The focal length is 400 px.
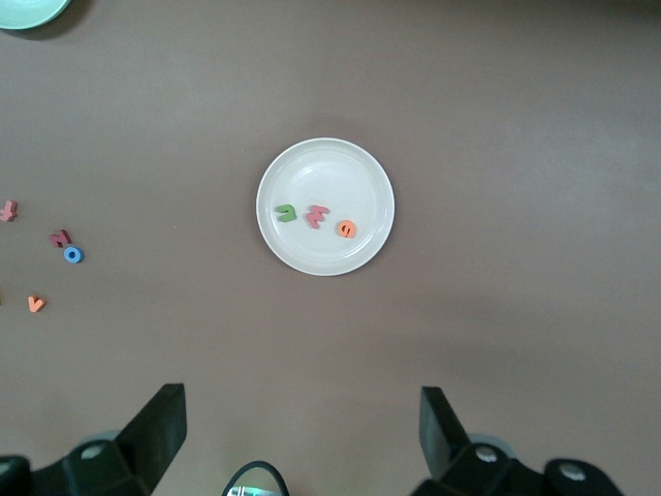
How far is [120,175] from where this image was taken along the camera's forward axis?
0.596 metres

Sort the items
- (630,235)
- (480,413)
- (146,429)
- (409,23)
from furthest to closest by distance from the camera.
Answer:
(480,413) > (630,235) > (409,23) > (146,429)

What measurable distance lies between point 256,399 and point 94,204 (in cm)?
40.0

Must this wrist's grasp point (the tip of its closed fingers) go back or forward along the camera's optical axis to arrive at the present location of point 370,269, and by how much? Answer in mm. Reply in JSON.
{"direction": "forward", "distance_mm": 451}

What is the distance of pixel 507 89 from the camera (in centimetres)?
56.3

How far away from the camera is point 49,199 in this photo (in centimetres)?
60.4

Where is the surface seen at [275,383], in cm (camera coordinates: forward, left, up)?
(65.3, 9.5, -22.0)

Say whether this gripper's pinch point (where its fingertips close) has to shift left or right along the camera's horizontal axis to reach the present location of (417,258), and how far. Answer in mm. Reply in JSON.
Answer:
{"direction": "right", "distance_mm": 140}

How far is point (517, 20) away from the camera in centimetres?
54.7

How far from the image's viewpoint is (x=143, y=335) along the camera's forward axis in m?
0.642

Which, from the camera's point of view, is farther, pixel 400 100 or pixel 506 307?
pixel 506 307

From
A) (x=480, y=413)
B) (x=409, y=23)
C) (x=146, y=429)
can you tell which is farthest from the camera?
(x=480, y=413)

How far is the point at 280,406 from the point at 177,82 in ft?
1.727

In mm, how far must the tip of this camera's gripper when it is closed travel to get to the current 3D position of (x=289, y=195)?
453

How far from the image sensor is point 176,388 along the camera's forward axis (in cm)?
14.2

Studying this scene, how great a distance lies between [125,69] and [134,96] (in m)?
0.038

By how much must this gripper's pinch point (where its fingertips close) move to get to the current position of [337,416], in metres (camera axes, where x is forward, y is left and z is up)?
(0.497, -0.018, -0.218)

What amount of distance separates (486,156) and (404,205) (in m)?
0.138

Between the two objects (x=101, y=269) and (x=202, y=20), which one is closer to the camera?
(x=202, y=20)

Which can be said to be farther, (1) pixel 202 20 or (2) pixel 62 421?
(2) pixel 62 421

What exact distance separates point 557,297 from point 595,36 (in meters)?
0.375

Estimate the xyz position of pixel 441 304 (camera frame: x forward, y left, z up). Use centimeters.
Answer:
(62.2, -16.9, -8.5)

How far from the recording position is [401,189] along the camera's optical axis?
592mm

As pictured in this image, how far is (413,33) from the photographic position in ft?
1.812

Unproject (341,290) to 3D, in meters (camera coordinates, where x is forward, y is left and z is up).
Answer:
(0.622, -0.013, -0.064)

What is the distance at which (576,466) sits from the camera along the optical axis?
0.096 metres

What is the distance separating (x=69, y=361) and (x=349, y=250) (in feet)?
1.630
